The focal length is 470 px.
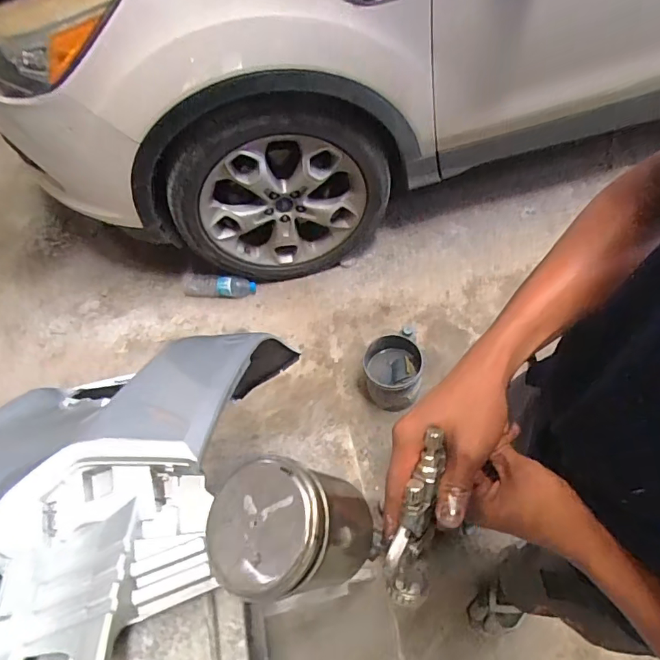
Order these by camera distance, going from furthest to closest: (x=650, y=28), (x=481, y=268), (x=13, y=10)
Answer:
(x=481, y=268) → (x=650, y=28) → (x=13, y=10)

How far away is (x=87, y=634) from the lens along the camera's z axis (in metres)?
0.379

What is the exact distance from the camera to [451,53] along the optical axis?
124.5 centimetres

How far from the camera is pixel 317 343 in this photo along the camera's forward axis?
1622mm

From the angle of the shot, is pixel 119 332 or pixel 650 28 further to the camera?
pixel 119 332

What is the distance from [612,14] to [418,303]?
37.90 inches

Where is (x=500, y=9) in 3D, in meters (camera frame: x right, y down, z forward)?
(0.428, -0.802, 1.177)

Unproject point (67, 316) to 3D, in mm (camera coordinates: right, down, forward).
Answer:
(-997, -53, 1817)

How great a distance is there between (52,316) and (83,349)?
207mm

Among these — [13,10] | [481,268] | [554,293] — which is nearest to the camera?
[554,293]

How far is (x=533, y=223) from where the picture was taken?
5.873 feet

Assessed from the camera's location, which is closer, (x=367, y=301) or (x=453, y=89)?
(x=453, y=89)

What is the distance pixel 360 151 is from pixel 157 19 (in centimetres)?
59.5

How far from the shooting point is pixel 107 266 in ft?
6.300

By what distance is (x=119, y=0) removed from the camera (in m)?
1.050

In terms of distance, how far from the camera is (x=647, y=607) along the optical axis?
12.72 inches

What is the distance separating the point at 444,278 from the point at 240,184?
785 millimetres

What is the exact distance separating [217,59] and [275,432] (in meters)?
1.067

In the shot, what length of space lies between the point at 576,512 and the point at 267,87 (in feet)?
3.602

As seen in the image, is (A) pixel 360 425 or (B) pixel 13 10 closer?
(B) pixel 13 10

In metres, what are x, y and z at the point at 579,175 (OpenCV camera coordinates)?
(1.004, -0.618, 1.868)

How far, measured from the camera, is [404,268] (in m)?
1.740

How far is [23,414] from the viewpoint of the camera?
0.754 m
